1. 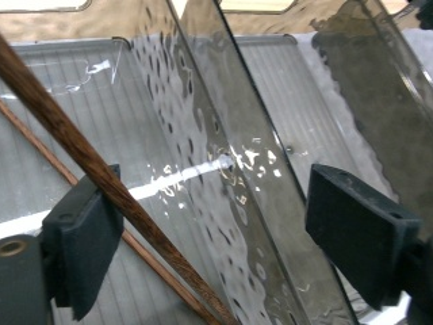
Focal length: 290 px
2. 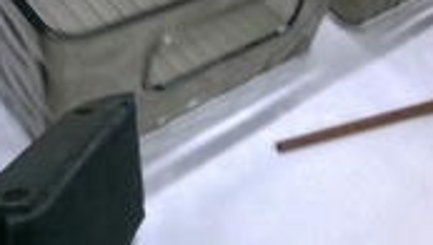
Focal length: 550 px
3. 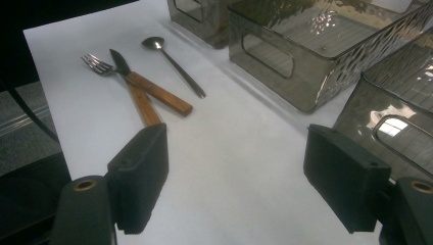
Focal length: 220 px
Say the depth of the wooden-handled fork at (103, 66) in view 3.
About 327 millimeters
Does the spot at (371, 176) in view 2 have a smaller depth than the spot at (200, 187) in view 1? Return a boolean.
False
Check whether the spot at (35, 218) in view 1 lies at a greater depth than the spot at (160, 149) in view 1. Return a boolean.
False
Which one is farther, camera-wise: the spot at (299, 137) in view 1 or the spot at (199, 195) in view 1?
The spot at (299, 137) in view 1
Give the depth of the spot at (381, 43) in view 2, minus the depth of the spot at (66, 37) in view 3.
-80 millimeters
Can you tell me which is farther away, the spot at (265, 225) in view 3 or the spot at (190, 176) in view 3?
The spot at (190, 176) in view 3
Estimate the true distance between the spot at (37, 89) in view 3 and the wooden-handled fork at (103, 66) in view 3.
About 1294 millimeters
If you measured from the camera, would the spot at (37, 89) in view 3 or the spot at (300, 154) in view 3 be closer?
The spot at (300, 154) in view 3
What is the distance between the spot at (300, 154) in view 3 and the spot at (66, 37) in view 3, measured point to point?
About 431 millimeters
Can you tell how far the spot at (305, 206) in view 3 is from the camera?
About 190 millimeters
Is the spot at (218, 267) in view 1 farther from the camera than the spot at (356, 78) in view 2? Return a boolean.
False
